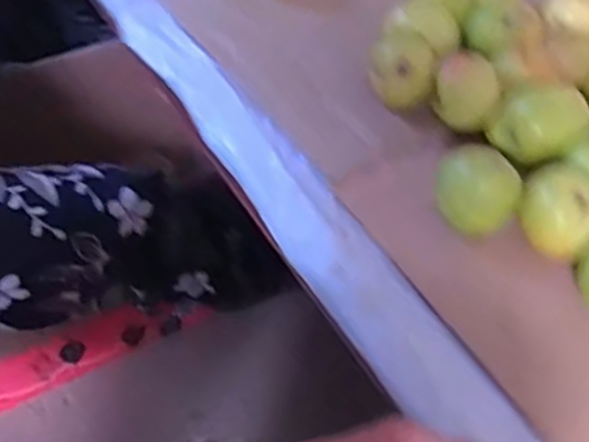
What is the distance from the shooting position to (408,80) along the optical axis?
0.595m

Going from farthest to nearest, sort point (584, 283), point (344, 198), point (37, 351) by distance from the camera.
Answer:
point (37, 351), point (344, 198), point (584, 283)

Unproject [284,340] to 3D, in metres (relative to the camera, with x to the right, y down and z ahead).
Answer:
(-0.014, 0.157, 0.988)

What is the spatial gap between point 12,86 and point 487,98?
58.6 centimetres

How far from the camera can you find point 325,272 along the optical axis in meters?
0.502

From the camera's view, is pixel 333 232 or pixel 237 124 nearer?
pixel 333 232

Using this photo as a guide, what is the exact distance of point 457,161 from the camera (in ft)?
1.723

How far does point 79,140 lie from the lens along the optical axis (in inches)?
36.25

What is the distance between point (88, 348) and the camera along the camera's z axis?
0.883m

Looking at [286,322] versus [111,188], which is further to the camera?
[286,322]

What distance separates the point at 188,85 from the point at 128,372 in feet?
1.441

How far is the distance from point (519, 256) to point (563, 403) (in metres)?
0.103

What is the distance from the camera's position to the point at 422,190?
0.560 metres

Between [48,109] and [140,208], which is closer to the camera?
[140,208]

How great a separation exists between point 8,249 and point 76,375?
0.332m

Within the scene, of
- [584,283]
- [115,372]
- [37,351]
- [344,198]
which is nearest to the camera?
[584,283]

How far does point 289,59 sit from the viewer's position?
2.209 ft

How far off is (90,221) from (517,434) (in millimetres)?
385

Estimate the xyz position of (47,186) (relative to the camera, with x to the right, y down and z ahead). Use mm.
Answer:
(-208, -29, 643)

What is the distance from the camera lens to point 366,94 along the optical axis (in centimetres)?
62.9

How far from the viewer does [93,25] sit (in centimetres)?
109.2

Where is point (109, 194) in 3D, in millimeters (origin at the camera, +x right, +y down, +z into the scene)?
(-158, -23, 649)

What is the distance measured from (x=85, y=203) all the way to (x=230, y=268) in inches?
6.91
